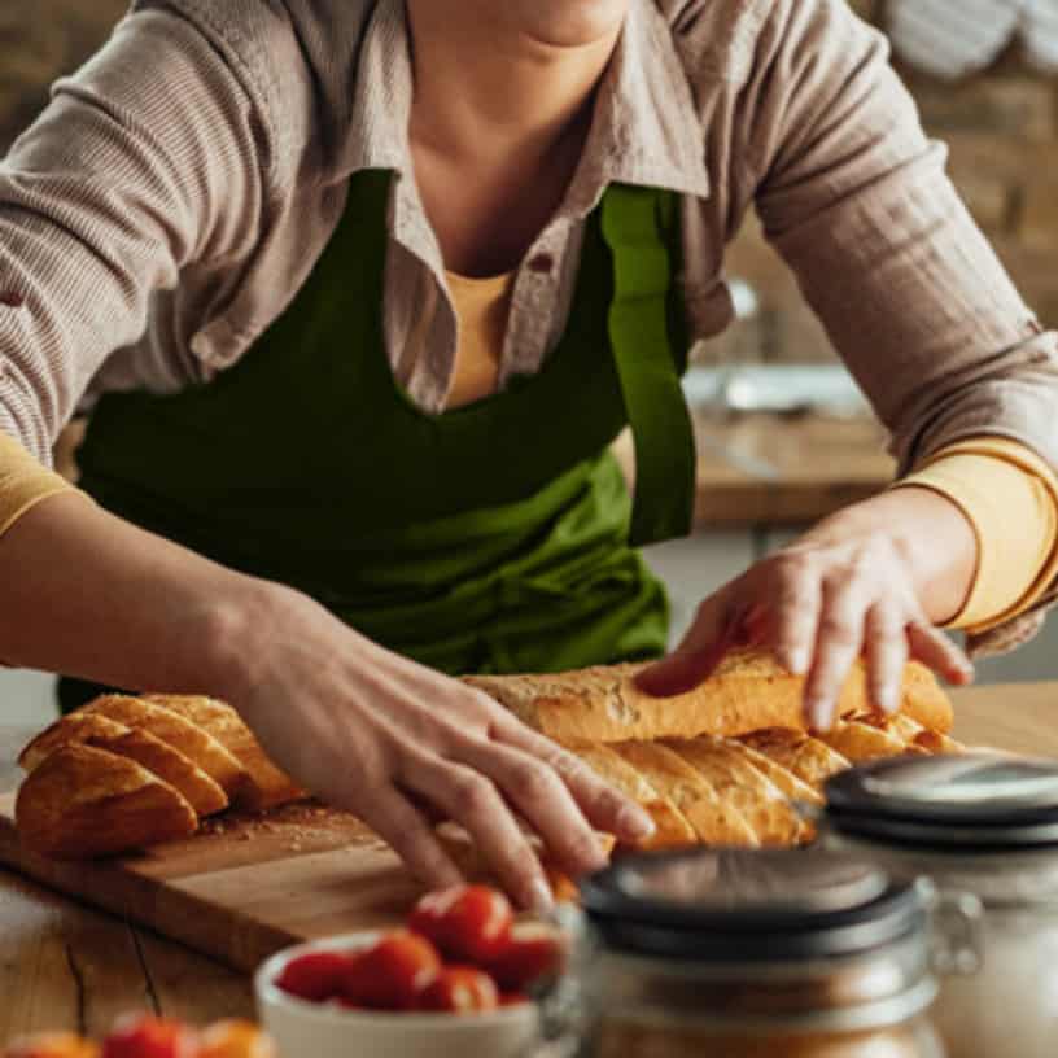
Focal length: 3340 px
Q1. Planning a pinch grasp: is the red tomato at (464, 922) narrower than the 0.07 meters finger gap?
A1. Yes.

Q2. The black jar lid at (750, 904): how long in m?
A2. 0.10 meters.

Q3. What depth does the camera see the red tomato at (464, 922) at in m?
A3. 1.10 meters.

